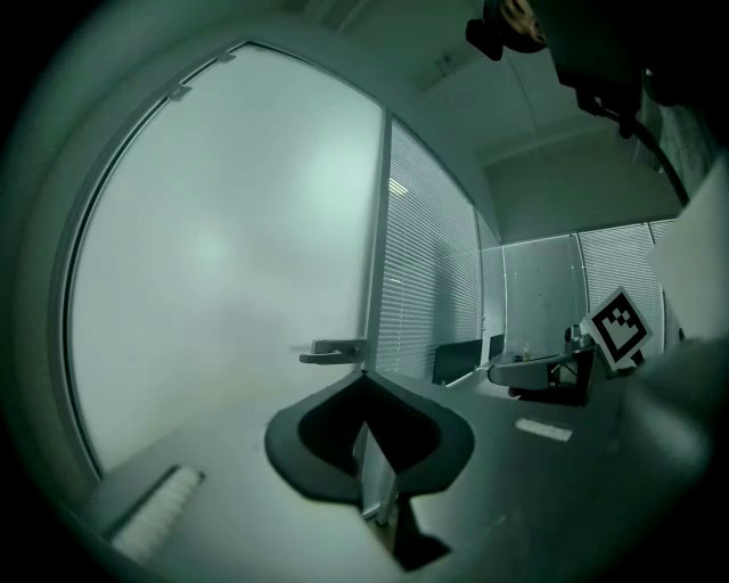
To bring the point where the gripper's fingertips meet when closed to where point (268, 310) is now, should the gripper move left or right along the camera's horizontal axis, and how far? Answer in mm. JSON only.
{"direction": "left", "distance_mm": 253}

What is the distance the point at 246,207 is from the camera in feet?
1.208

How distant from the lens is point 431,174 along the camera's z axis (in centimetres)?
96.7

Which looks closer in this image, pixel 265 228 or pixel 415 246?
pixel 265 228

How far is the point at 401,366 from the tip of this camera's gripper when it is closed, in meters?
0.655

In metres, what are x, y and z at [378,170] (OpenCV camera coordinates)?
(0.057, -0.515, 0.661)

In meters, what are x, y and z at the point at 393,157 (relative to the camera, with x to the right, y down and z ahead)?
(0.140, -0.656, 0.735)

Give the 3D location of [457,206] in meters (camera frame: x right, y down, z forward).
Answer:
(0.717, -0.640, 1.179)

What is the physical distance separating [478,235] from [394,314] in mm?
1389

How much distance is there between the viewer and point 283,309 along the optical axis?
42.0cm

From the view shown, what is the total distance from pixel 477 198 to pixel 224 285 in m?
2.211

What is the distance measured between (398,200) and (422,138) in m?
0.720

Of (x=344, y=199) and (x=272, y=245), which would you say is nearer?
(x=272, y=245)

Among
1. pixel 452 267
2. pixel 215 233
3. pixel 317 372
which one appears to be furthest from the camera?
pixel 452 267

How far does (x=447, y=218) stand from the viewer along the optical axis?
40.69 inches

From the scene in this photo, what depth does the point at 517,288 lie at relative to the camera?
197.7cm

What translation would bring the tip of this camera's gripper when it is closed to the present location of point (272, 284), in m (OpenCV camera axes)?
(-0.245, -0.064, 0.298)

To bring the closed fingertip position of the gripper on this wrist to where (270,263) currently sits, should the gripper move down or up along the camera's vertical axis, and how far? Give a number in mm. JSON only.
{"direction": "up", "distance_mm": 117}

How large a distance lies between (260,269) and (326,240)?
0.210m

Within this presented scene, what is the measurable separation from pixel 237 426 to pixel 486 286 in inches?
75.80

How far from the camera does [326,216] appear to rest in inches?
20.08

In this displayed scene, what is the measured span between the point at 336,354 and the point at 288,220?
0.400 m

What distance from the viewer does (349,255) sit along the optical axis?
0.556 metres

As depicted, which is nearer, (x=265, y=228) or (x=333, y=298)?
(x=265, y=228)

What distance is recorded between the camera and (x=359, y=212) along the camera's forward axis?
23.24 inches

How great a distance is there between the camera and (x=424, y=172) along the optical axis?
91.4 centimetres

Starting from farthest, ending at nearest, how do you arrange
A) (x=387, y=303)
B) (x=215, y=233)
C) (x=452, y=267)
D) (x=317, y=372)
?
1. (x=452, y=267)
2. (x=387, y=303)
3. (x=317, y=372)
4. (x=215, y=233)
